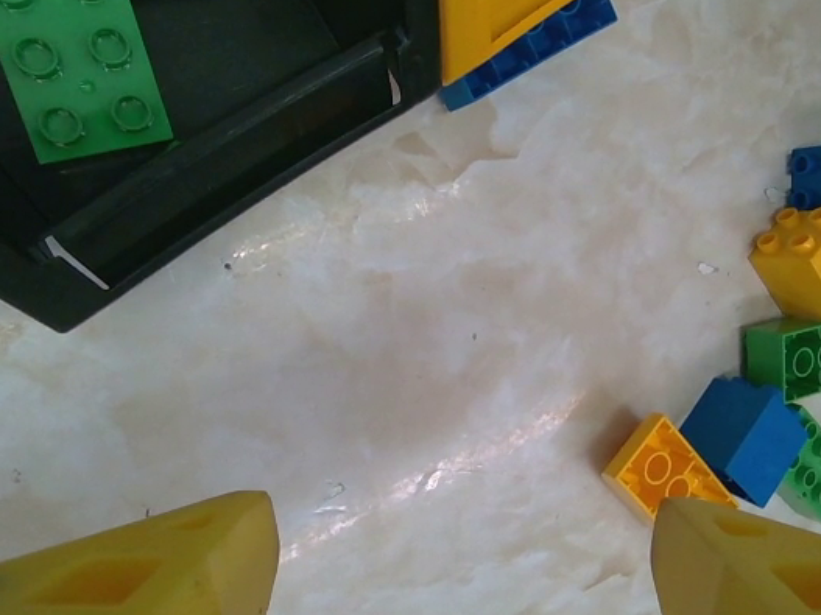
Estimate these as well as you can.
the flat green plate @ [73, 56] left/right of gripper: left
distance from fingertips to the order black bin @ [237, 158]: 0.105 metres
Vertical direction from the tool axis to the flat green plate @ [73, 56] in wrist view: up
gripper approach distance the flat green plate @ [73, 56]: 0.090 metres
